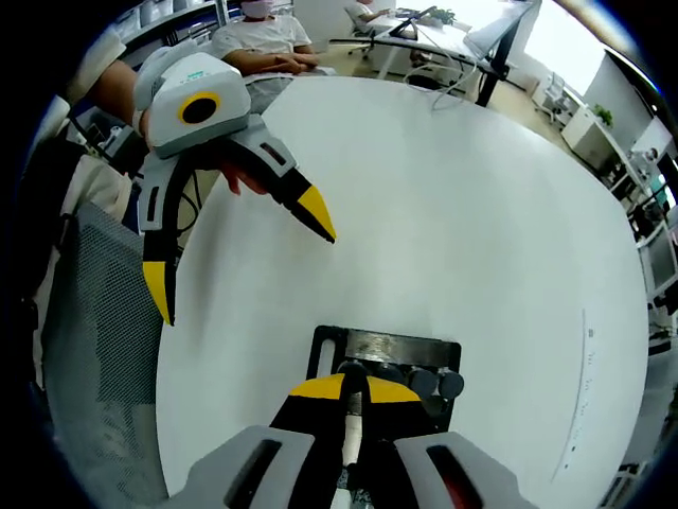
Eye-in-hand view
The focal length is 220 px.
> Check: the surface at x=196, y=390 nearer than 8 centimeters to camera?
Nope.
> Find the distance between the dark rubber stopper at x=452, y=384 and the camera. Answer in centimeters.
12.3 centimeters.
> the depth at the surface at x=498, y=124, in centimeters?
33.8 centimeters.
